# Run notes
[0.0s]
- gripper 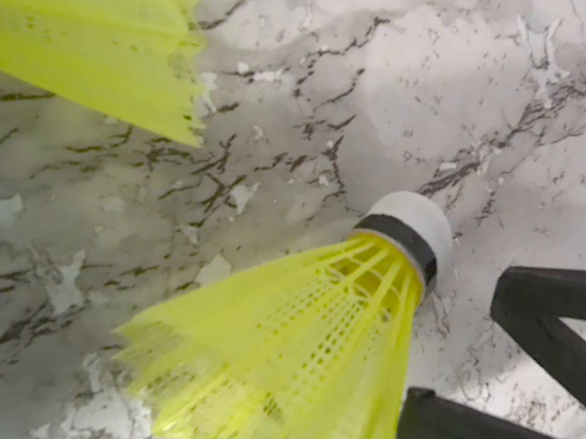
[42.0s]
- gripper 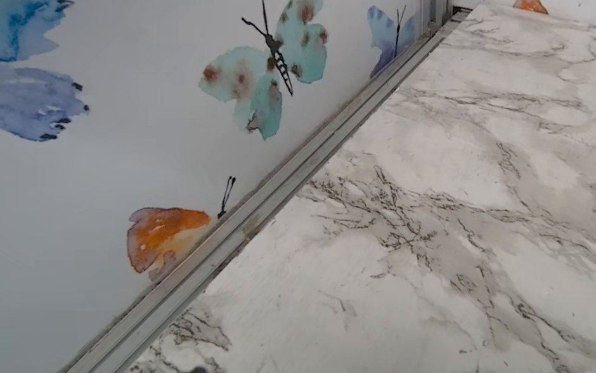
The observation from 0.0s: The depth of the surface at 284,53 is 0.16 meters.
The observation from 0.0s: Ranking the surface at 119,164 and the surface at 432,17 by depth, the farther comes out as the surface at 432,17.
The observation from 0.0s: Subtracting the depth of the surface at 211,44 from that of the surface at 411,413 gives -0.03 meters.
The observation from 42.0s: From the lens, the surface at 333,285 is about 0.27 meters away.
